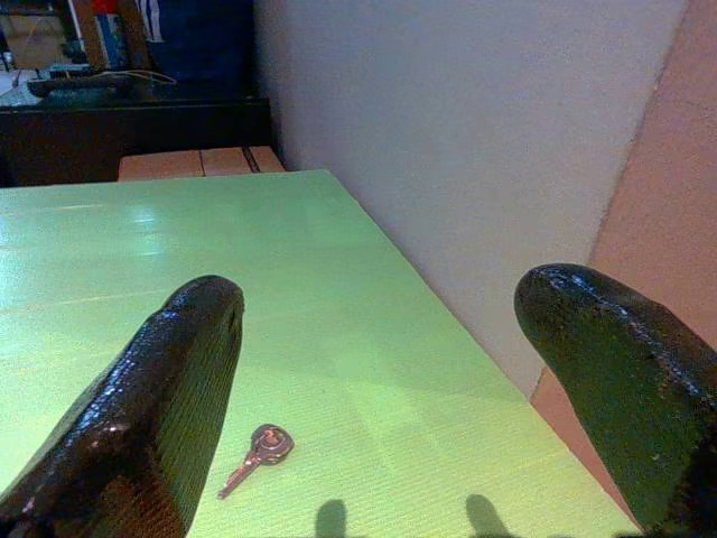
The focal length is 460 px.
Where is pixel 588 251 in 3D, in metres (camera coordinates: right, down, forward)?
(0.118, -0.007, 0.228)

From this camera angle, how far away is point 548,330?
91 millimetres

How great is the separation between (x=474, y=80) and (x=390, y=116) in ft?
0.471

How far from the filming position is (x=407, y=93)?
0.400 m

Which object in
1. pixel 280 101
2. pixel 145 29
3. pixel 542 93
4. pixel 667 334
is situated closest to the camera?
pixel 667 334

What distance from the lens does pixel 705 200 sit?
0.231 meters

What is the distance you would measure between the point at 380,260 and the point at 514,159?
19.8 cm

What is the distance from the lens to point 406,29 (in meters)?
0.389

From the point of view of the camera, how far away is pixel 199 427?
75 mm

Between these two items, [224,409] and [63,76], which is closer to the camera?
[224,409]

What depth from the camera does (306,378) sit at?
1.013ft

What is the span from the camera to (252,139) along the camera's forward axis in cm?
101.5

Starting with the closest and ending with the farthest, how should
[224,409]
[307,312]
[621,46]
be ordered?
1. [224,409]
2. [621,46]
3. [307,312]

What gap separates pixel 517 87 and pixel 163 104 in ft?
2.794

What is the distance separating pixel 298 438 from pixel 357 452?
36mm

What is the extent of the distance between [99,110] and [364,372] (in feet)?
2.807

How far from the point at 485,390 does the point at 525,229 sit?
117 mm

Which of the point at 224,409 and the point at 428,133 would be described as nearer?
the point at 224,409

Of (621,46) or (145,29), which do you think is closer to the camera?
(621,46)

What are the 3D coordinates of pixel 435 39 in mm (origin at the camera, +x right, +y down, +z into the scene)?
(61, -174, 346)

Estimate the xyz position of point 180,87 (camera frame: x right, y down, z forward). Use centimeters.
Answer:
(-39.7, -40.5, 102.6)

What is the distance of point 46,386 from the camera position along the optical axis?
11.19 inches

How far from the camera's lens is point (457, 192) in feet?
1.113
